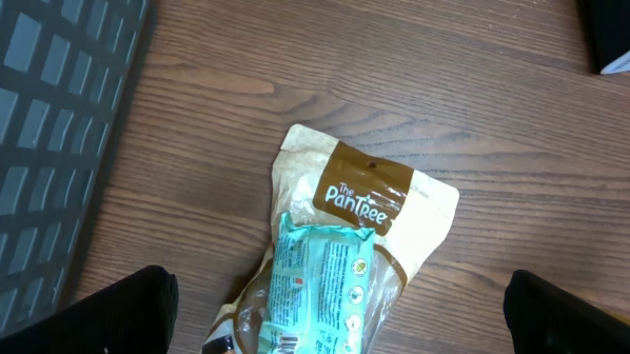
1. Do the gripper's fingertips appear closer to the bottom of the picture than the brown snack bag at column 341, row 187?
Yes.
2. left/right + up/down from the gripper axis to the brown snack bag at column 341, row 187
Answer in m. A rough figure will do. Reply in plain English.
To center the brown snack bag at column 341, row 187 on the tool axis, the gripper moves 0.01 metres right and 0.06 metres down.
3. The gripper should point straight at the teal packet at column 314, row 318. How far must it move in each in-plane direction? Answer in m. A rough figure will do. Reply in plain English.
0.01 metres left and 0.13 metres down in the gripper frame.
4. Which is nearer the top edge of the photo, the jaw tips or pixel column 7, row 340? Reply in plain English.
The jaw tips are nearer the top of the photo than pixel column 7, row 340.
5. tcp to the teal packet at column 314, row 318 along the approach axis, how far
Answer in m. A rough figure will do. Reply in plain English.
Something like 0.10 metres.
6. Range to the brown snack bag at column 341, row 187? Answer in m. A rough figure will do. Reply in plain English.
Its depth is about 0.27 metres.
